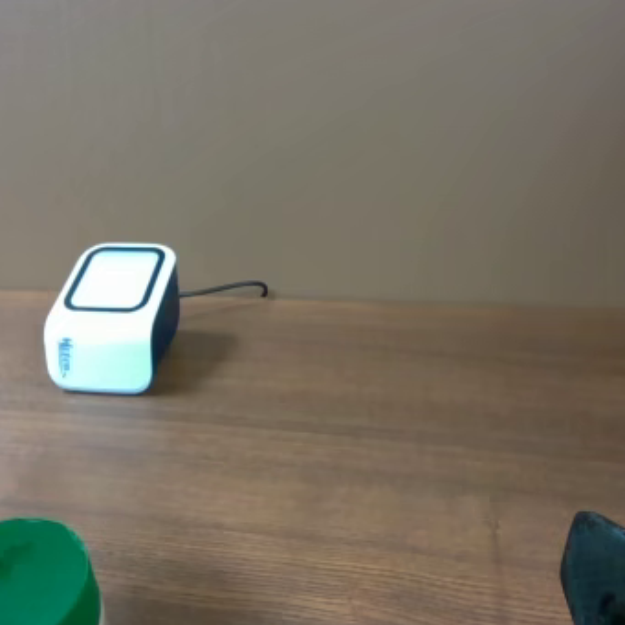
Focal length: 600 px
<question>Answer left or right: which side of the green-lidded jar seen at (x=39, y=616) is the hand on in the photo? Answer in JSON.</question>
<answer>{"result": "right"}</answer>
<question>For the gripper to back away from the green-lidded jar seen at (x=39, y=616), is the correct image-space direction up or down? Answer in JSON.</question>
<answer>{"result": "up"}</answer>
